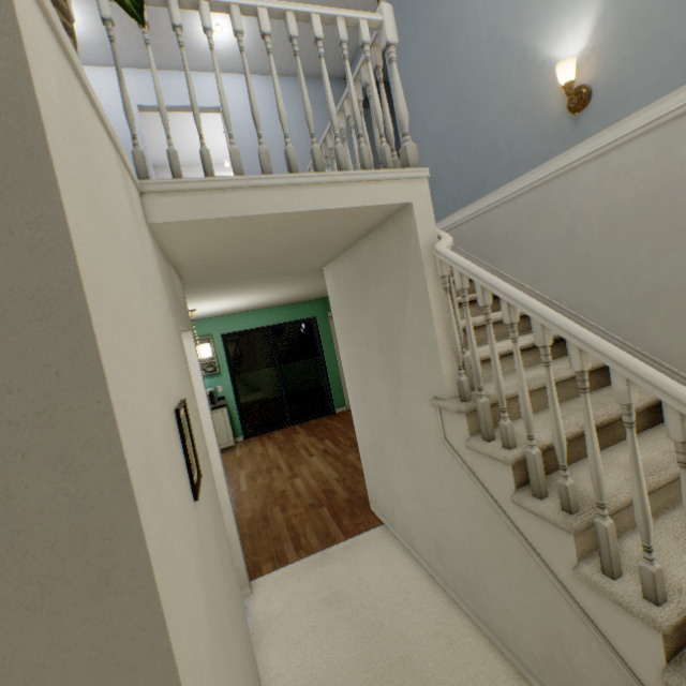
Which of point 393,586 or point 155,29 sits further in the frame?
point 155,29

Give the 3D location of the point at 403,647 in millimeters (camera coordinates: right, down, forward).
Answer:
(358, 1801, 2025)

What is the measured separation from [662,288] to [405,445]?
1773mm

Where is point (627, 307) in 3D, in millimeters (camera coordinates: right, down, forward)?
(1716, -217, 2068)

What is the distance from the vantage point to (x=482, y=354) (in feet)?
6.88

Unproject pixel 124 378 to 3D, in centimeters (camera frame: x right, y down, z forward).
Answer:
(-40, 7, 63)

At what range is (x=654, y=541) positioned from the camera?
1.33 meters

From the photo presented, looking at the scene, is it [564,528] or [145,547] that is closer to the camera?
[145,547]

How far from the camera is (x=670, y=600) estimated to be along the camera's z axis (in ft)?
3.58

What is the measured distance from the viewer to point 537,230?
2.51 meters

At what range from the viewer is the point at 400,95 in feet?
5.98

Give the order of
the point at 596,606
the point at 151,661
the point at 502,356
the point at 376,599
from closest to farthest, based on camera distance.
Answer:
the point at 151,661
the point at 596,606
the point at 502,356
the point at 376,599

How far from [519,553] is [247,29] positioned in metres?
5.11

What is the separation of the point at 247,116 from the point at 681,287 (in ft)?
15.1

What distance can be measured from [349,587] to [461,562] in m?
0.95

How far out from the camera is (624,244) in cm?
202

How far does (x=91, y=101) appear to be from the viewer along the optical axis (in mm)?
860

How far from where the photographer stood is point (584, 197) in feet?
7.10

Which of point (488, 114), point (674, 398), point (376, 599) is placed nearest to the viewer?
point (674, 398)

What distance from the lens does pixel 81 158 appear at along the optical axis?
67cm

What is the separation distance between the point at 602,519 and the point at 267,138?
4.86m

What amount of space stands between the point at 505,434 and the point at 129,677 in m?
1.47
